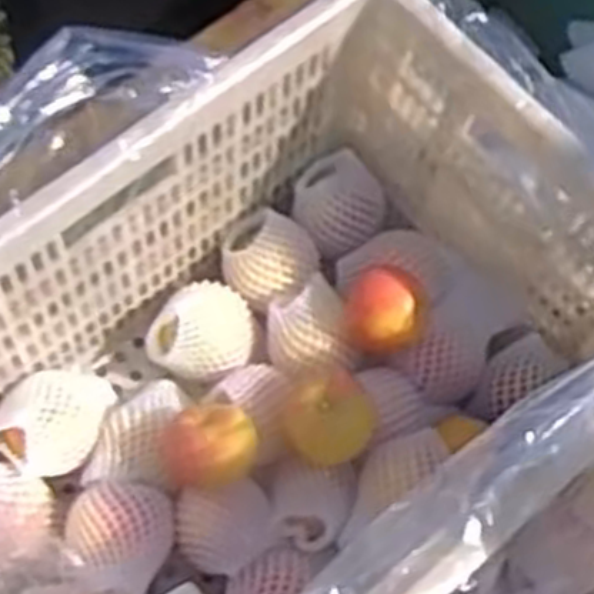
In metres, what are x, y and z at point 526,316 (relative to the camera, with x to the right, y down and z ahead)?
(0.192, 0.017, 0.927)

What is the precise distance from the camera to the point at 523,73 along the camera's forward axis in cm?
79.8

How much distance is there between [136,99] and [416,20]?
0.221 meters

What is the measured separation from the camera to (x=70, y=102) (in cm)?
78.2

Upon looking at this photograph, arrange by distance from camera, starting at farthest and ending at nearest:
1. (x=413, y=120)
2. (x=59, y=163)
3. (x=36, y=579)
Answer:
(x=413, y=120) → (x=36, y=579) → (x=59, y=163)

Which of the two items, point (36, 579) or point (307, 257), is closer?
point (36, 579)

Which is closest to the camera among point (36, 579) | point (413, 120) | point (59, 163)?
point (59, 163)

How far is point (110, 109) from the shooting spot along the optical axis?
30.57 inches

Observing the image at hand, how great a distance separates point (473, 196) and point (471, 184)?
0.010 metres

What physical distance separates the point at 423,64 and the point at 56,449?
417 mm

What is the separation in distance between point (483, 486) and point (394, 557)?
6.9 centimetres

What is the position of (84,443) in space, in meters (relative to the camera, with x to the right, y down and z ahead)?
(-0.174, 0.120, 0.881)

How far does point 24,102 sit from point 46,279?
12.8 cm

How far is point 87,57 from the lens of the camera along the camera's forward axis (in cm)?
79.0

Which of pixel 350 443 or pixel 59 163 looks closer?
pixel 59 163

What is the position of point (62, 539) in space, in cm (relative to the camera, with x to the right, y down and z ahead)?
(-17.9, 18.4, 81.4)

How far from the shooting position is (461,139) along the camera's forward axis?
34.21 inches

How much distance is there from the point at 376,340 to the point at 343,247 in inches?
5.05

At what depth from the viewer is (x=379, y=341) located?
0.892 metres

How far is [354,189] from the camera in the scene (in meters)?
0.987

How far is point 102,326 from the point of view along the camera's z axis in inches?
36.43

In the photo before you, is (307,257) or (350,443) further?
(307,257)

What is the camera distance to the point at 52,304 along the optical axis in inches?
33.07
